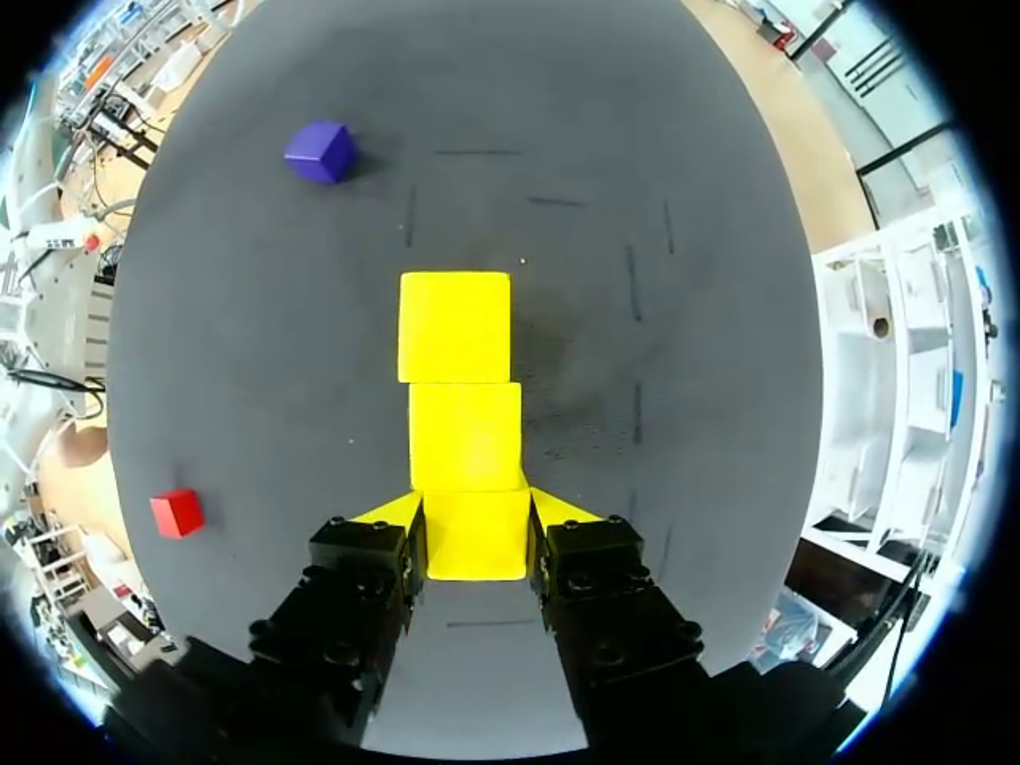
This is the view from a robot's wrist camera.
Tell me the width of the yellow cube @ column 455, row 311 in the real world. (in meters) ~0.030 m.
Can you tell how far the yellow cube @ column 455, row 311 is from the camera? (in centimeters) ~8.9 cm.
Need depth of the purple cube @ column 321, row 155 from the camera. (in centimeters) ~14.6 cm.
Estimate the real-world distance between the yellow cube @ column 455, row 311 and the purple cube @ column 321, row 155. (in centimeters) ~14.9 cm.
